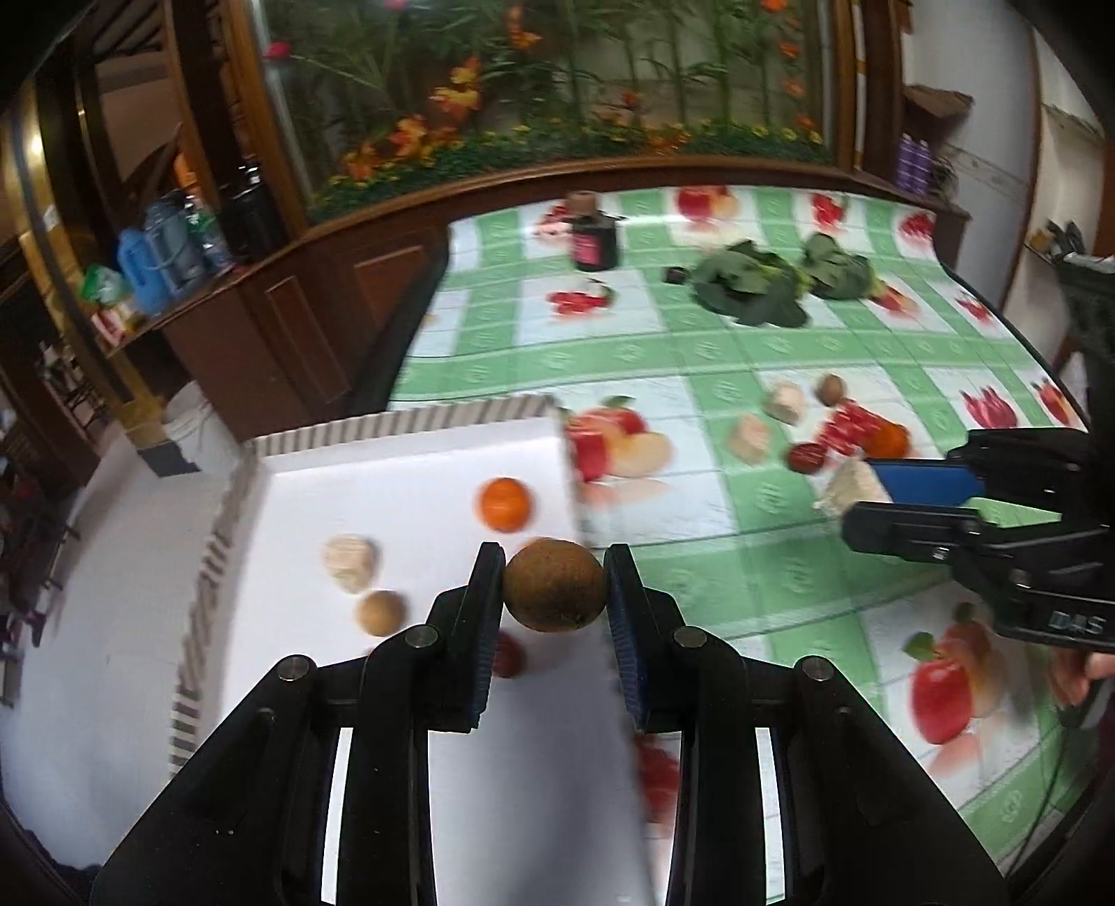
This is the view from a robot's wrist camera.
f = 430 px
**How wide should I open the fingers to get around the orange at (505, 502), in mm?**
approx. 33 millimetres

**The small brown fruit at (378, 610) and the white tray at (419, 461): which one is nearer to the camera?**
the small brown fruit

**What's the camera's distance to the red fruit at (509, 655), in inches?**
approx. 7.1 inches

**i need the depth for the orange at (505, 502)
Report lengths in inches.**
approx. 9.0 inches

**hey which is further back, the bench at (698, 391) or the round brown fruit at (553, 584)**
the bench

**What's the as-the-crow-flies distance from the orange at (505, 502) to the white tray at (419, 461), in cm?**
approx. 8.4 centimetres

